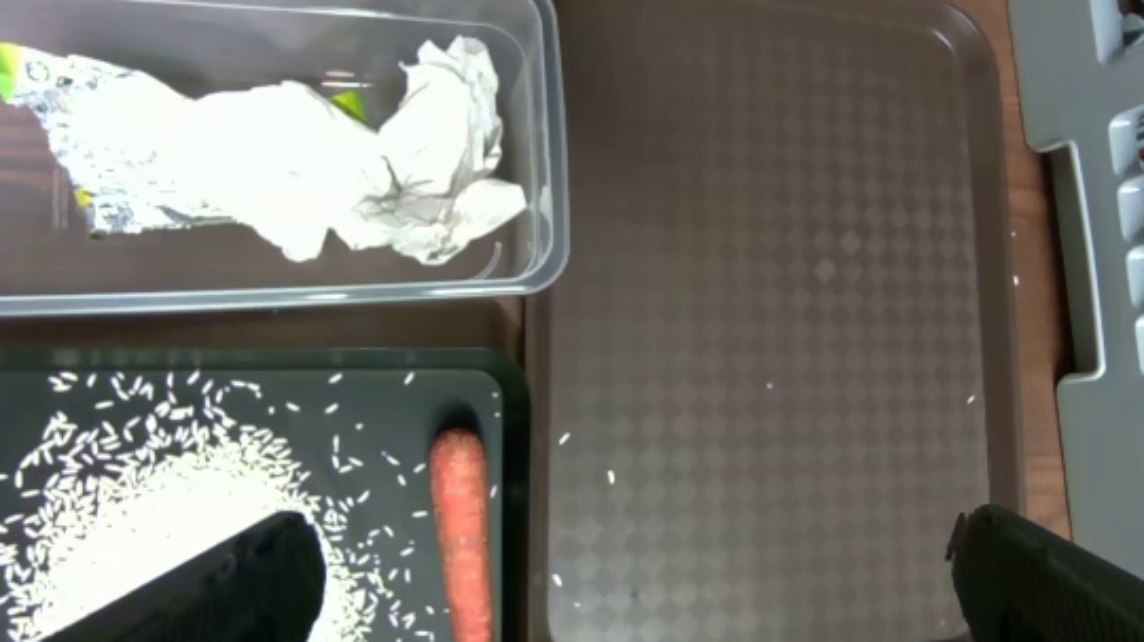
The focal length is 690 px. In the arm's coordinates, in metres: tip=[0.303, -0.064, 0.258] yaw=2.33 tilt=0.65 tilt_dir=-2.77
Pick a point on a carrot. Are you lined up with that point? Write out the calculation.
Carrot: pixel (454, 456)
Where the gripper would land if lowered vertically: (481, 438)
Offset right in the image ≈ -0.014 m
Offset up in the image ≈ -0.007 m
Image right, in the arm's axes = (cos(yaw), sin(yaw)) = (cos(2.33), sin(2.33)) = (-0.688, 0.725)
Image up, in the arm's axes = (-sin(yaw), cos(yaw)) = (-0.725, -0.688)
Move = offset right × image right + offset up × image up = -0.014 × (-0.688, 0.725) + (-0.007) × (-0.725, -0.688) = (0.015, -0.005) m
New position = tip + move = (0.303, -0.064) + (0.015, -0.005) = (0.318, -0.069) m
Length of the move = √(0.015² + (-0.005)²) = 0.016 m
Lined up (within 0.02 m)? 0.016 < 0.02, so yes
